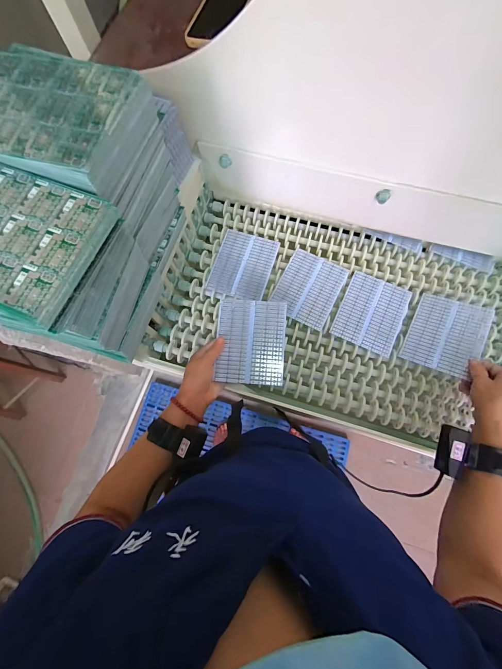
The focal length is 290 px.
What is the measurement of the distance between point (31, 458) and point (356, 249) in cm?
159.1

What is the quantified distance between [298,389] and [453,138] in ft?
1.757

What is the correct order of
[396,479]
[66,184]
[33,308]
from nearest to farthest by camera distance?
[33,308]
[66,184]
[396,479]

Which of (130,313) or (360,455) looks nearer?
(130,313)

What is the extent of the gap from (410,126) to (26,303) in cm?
67.0

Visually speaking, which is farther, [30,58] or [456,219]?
[456,219]

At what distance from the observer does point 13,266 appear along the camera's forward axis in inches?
11.17

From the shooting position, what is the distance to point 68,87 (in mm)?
320

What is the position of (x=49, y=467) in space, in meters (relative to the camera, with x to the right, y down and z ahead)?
(-0.884, 0.581, 1.259)

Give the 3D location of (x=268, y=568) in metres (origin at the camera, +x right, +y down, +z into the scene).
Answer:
(0.013, 0.170, 0.208)

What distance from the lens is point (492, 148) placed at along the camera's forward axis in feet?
1.644

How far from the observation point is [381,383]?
547 mm

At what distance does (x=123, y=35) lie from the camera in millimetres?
478

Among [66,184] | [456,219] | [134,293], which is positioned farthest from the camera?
[456,219]

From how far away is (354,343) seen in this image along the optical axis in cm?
55.4

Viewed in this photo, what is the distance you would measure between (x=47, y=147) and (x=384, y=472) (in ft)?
5.032

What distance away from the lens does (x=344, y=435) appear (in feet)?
4.350

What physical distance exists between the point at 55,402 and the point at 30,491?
1.262 feet

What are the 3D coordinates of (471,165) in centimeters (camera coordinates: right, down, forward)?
(40.7, -31.1, 52.9)

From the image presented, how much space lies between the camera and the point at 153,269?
448 millimetres

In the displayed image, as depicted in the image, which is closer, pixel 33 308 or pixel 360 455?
pixel 33 308

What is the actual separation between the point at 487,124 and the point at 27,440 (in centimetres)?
188.4

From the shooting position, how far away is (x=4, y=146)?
0.300m
